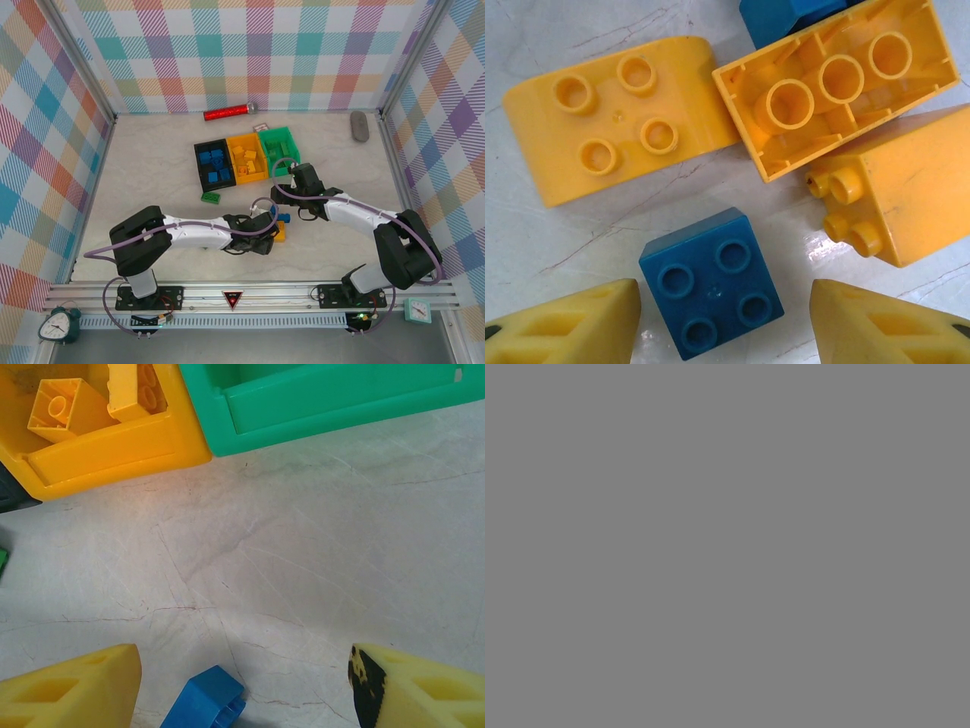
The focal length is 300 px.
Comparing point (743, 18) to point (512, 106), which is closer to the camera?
point (512, 106)

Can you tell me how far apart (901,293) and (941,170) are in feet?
0.193

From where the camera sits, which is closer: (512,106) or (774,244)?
(512,106)

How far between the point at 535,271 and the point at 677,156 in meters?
0.061

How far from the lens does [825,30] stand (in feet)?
0.261

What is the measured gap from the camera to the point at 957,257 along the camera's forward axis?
11.4 centimetres

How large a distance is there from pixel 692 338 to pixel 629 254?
33 millimetres

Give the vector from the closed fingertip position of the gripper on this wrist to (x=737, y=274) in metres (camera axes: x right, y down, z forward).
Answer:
(0.003, -0.010, -0.010)

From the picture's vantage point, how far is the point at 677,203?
98 millimetres

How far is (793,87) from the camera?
0.256ft

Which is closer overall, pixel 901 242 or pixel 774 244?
pixel 901 242

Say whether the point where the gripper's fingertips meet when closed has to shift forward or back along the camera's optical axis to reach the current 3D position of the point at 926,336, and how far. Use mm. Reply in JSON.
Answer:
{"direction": "back", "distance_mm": 34}

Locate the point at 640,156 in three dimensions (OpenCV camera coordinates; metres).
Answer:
(-0.021, -0.007, 0.076)

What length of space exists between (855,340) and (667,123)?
2.56 inches

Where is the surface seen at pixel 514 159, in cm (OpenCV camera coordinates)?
(-6.4, -0.7, 9.0)

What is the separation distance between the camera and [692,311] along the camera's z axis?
0.270 ft

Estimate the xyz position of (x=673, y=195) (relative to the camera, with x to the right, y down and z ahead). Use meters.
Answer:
(-0.016, 0.004, 0.097)

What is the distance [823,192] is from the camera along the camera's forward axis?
0.092 m

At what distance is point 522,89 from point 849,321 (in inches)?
3.78

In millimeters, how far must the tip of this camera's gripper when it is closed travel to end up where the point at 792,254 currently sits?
28

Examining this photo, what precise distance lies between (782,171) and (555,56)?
0.077 meters

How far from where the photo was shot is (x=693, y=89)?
79 mm

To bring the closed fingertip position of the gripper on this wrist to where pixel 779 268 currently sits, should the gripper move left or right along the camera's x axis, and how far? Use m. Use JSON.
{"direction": "right", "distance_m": 0.019}

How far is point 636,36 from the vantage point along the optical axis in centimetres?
9.3

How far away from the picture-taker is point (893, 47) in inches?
3.27
